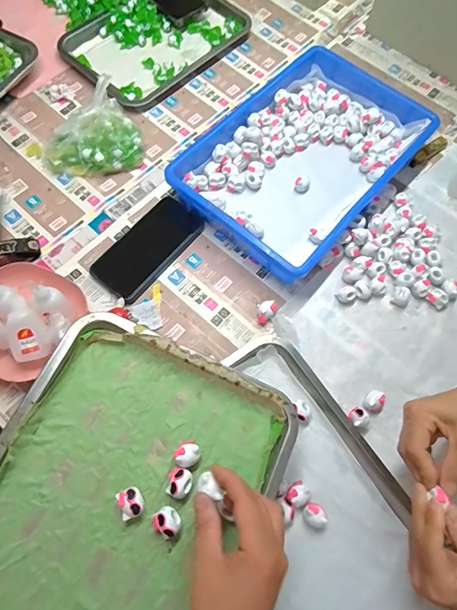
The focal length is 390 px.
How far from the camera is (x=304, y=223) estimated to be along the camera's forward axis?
1.936 ft

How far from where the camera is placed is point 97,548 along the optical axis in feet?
1.195

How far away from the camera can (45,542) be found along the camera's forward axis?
0.361 metres

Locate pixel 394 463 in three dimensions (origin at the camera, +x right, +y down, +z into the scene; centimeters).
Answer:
(19.6, 18.6, 46.4)

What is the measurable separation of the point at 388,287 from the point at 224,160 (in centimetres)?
30.1

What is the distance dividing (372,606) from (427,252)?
1.430 feet

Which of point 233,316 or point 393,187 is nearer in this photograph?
point 233,316

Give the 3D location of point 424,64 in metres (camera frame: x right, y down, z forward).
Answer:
(0.353, -0.434, 0.712)

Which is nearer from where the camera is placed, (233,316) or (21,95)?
(233,316)

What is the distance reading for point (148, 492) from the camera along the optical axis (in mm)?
383

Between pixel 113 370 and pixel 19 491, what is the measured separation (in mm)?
139

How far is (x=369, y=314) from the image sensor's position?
53.9 centimetres

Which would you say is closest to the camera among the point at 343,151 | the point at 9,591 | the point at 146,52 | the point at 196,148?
the point at 9,591

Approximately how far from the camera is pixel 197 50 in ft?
2.363

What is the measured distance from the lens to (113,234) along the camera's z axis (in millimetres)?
565

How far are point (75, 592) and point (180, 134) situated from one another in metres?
0.606

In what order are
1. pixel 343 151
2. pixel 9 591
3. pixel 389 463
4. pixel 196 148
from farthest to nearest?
pixel 343 151 → pixel 196 148 → pixel 389 463 → pixel 9 591

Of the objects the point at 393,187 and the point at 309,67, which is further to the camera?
the point at 309,67

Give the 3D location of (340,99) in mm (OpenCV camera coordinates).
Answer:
(184, -338, 649)

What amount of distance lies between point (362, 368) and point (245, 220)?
258 millimetres

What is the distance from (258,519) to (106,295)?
0.344 meters

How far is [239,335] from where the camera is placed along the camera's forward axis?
0.521 meters

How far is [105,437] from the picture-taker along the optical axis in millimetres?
399
